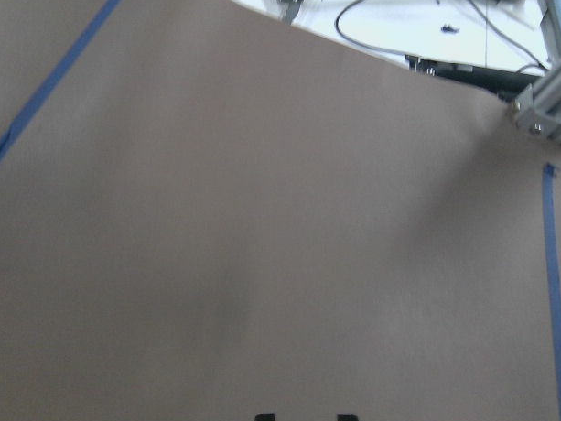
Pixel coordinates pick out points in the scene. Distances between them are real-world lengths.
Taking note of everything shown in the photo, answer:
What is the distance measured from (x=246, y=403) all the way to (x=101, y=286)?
10.7 centimetres

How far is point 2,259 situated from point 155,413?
4.90 inches

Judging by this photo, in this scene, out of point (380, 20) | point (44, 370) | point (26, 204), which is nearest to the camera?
point (44, 370)

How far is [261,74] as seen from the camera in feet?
1.17

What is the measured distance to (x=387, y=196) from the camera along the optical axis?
32.3 centimetres

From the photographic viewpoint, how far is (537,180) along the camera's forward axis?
14.31 inches

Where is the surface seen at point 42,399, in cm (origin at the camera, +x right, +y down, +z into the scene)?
(-12.2, 9.7, 21.6)

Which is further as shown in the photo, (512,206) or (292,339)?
(512,206)

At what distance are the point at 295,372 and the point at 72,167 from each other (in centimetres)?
19.3

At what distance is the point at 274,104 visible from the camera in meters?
0.34

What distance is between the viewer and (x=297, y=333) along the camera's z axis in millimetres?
257

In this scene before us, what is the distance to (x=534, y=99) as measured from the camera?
0.37m

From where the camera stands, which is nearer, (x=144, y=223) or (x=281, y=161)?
(x=144, y=223)

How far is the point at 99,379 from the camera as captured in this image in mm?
226

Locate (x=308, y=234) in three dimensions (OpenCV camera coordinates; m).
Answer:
(0.019, 0.017, 0.293)

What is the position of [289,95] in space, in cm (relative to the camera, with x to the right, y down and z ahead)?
(0.8, -9.5, 35.1)

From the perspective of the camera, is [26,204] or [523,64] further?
[523,64]

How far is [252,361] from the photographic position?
24.5cm

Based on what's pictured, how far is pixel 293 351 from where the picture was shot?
0.25 meters

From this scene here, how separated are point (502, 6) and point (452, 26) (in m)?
0.13

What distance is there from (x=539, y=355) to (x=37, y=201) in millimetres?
341

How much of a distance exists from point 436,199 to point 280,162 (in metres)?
0.12

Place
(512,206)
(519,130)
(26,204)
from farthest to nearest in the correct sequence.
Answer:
1. (519,130)
2. (512,206)
3. (26,204)
